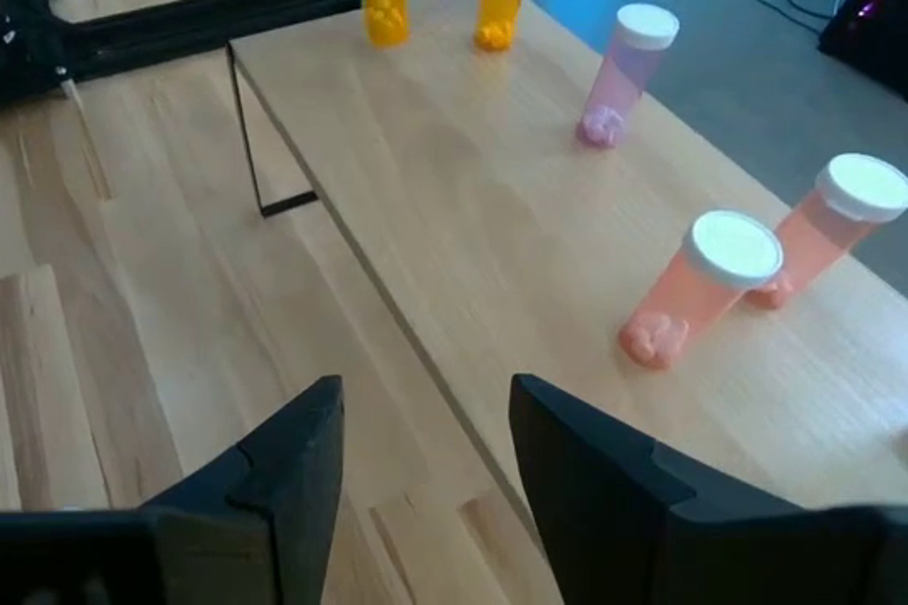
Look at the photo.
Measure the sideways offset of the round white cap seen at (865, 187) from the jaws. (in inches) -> That's 5.8 in to the right.
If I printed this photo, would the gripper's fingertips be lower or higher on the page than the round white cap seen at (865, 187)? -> In the photo, the gripper's fingertips appear lower than the round white cap seen at (865, 187).
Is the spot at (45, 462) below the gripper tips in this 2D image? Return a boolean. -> True.
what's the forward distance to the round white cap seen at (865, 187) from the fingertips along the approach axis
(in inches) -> About 3.3 in.
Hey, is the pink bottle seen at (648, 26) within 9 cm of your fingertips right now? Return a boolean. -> false
